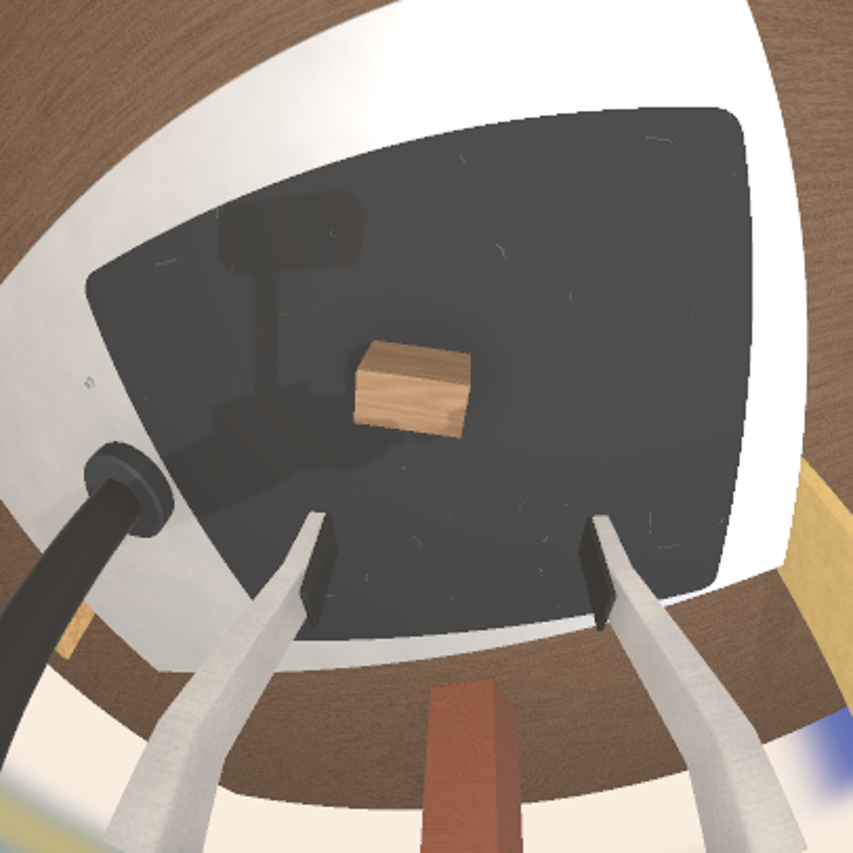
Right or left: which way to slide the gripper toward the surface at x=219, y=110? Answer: Left.
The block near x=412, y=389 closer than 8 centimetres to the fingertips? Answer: No.
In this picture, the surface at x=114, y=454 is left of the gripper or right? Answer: Left.
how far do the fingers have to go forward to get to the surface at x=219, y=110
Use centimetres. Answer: 15.9 centimetres.
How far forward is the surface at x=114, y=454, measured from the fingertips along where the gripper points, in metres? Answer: 0.142 metres.
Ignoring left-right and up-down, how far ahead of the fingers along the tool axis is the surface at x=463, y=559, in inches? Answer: 6.0 inches.
